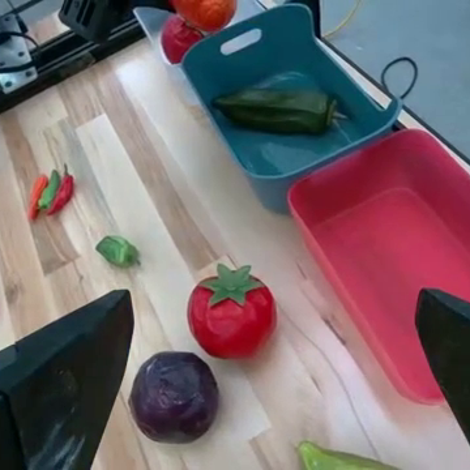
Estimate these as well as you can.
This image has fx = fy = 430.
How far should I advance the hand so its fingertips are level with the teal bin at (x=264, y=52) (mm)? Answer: around 412mm
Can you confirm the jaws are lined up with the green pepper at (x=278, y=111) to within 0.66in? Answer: nope
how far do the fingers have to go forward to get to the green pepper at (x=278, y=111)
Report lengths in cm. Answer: around 35.5cm
